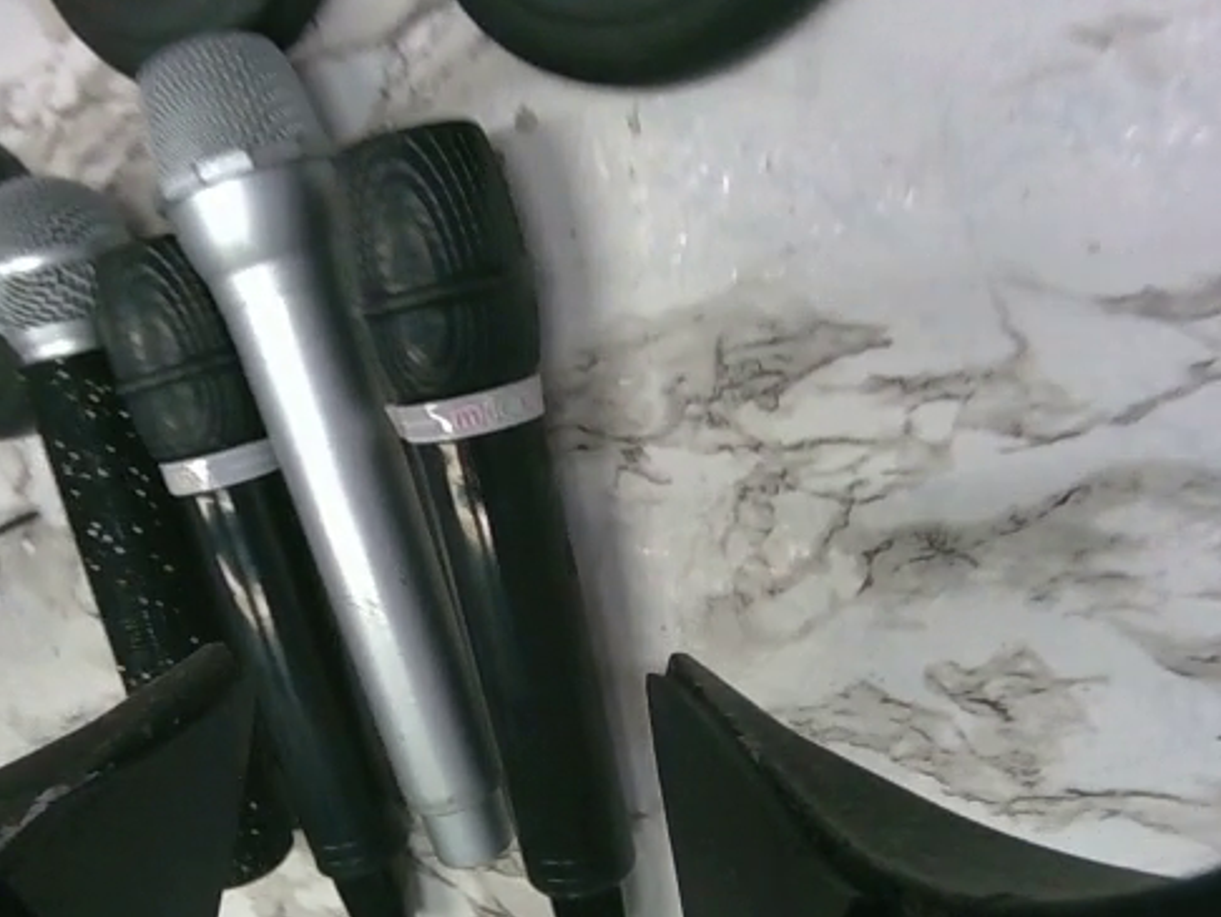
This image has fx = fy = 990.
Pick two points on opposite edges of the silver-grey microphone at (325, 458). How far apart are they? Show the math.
Actual size ≈ 22.5 cm
Opposite edges: (209, 36), (430, 838)
Size in the image = √((430 - 209)² + (838 - 36)²) = 832 px
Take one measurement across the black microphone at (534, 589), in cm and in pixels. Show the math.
Actual size ≈ 19.9 cm
Opposite edges: (397, 130), (622, 881)
Size in the image = √((622 - 397)² + (881 - 130)²) = 784 px
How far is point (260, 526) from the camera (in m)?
0.281
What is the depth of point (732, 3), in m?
0.201
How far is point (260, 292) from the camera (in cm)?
25.2
